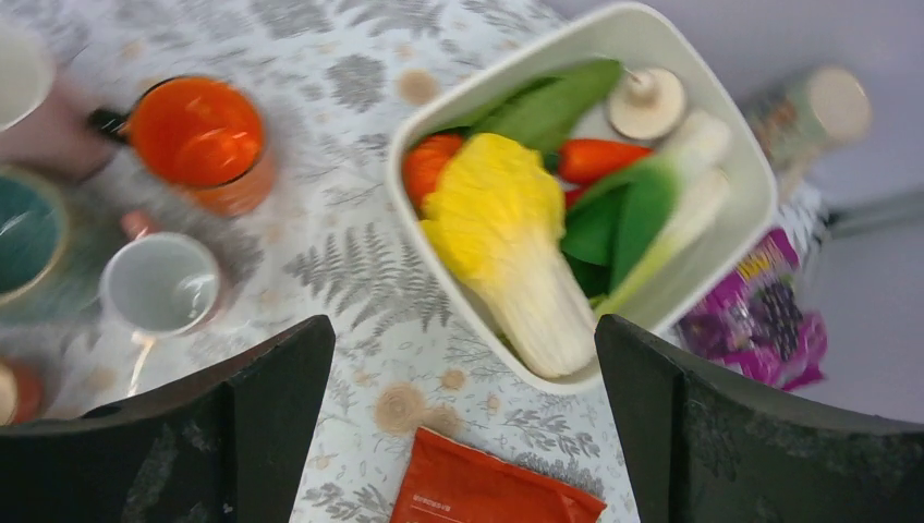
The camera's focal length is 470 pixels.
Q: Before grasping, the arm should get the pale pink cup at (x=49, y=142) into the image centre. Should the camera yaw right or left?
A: left
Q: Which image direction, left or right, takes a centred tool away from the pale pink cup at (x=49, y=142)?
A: right
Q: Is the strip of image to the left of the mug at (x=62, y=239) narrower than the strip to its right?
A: yes
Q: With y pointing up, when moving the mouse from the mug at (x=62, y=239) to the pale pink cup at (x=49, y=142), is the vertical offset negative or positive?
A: positive
